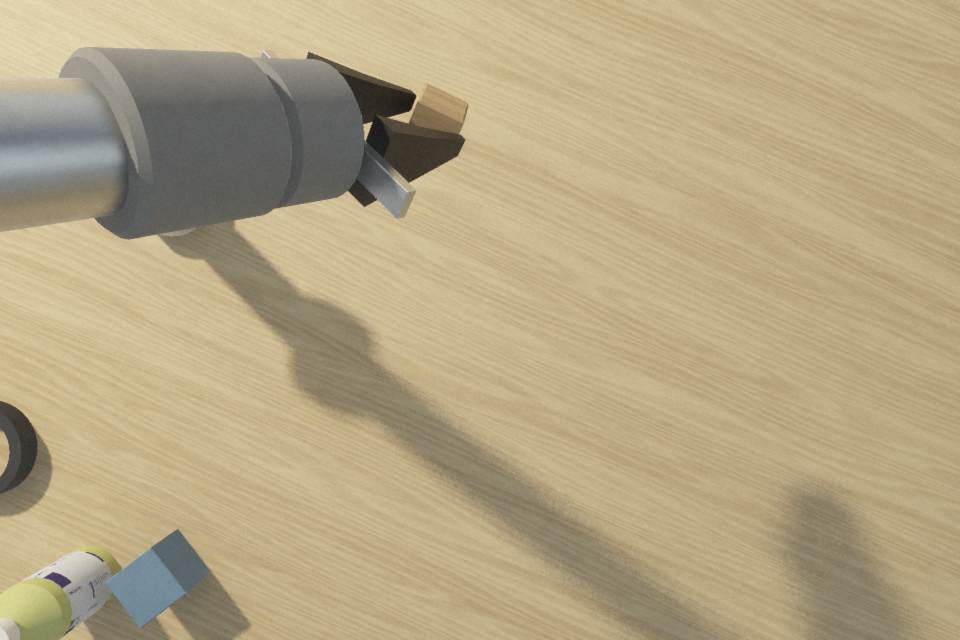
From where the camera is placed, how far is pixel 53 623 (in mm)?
571

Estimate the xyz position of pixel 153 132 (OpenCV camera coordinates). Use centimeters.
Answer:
(-10.4, -6.0, 20.4)

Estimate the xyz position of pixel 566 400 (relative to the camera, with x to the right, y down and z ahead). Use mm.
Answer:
(91, 84, 672)

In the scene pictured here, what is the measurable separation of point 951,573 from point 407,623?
0.573 meters

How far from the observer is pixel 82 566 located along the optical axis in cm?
63.0

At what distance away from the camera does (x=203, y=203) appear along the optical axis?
8.97 inches

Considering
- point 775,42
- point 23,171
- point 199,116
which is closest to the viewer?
point 23,171

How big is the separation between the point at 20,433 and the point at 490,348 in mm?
486

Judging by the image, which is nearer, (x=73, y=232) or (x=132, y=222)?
(x=132, y=222)

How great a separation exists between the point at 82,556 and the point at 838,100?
906 millimetres

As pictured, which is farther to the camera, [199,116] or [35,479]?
[35,479]

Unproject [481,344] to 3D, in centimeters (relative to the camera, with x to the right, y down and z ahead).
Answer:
(0.2, 2.6, 67.2)

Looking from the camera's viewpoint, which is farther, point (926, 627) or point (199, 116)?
point (926, 627)

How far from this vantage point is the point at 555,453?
672 mm

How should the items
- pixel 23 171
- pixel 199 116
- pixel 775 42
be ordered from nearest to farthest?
pixel 23 171 → pixel 199 116 → pixel 775 42

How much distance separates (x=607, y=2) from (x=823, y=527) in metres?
0.594

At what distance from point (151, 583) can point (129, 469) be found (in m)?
0.123

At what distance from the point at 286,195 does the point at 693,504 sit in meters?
0.565

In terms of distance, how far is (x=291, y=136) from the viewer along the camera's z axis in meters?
0.249

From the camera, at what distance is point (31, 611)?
0.562 meters

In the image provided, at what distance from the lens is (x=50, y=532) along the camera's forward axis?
26.46 inches

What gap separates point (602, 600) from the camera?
26.47 inches

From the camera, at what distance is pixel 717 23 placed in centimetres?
67.0
